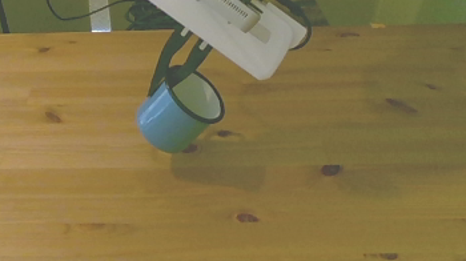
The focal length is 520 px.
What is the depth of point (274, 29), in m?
0.596
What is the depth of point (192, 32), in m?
0.618
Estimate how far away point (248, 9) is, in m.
0.596
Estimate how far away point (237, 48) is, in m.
0.606
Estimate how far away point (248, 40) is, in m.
0.603
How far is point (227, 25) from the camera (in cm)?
60.3
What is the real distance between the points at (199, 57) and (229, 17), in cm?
6.1
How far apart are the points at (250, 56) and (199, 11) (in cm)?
8.0
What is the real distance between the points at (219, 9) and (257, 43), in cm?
5.9
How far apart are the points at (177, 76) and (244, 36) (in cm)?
9.3
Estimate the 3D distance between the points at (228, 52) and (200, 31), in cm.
4.1
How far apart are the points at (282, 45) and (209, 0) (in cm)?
9.8
